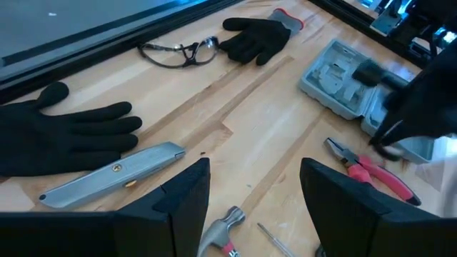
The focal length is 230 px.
Hey, how wide's the knife? (in cm)
The real-world width of the knife is close to 2.8 cm.
Estimate depth: the hammer at 215,238. (in cm)
The picture puts the hammer at 215,238 at a depth of 23.9 cm.
Tell me the distance from the viewpoint to the pliers. (in cm)
In this image, the depth of the pliers is roughly 34.5 cm.
How far is the hammer at 215,238 away from the pliers at 359,164? (in cm)
From the hammer at 215,238 to the pliers at 359,164 it is 24.2 cm.
What's the distance to the knife from the camera position? (in cm)
The distance between the lens and the knife is 25.2 cm.
